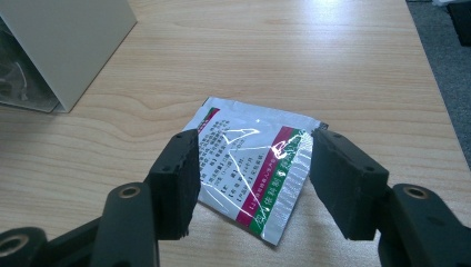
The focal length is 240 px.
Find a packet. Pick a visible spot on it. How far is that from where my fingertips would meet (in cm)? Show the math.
Where the fingertips would meet: at (254, 147), depth ~ 11.2 cm
Packet: at (250, 167), depth ~ 13.1 cm
Ahead = object depth - fingertip depth = 13.1 - 11.2 = 1.9 cm
Right of the fingertips ~ 0.0 cm
Down from the fingertips ~ 1.2 cm
Straight-line distance = sqrt(ahead**2 + right**2 + down**2) = sqrt(1.9**2 + 0.0**2 + 1.2**2) = 2.2 cm
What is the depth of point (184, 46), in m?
0.216
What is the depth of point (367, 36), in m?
0.188
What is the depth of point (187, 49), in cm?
21.3
